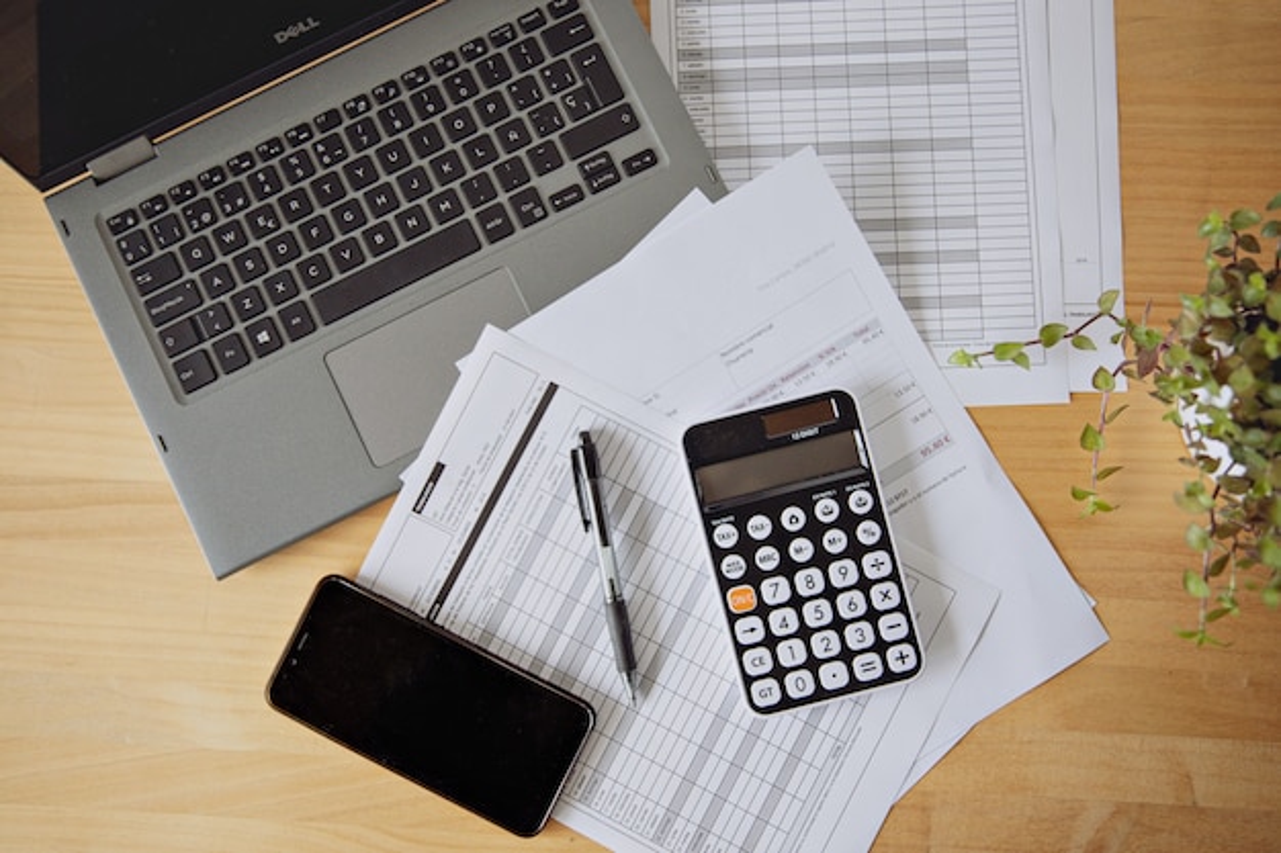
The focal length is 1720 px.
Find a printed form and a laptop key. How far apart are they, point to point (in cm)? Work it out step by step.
Printed form: at (821, 334), depth: about 89.2 cm
Laptop key: at (395, 271), depth: about 88.6 cm
Difference in the image plane: about 22.2 cm
Depth difference = 89.2 - 88.6 = 0.6 cm
Total distance = sqrt(difference in the image plane^2 + depth difference^2) = sqrt(22.2^2 + 0.6^2) = 22.2 cm
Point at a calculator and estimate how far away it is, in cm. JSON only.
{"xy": [803, 551], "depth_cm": 86.8}
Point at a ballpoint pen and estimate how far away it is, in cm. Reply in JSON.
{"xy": [604, 557], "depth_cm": 86.8}
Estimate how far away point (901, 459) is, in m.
0.887
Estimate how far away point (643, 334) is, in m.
0.890
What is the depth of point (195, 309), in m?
0.887
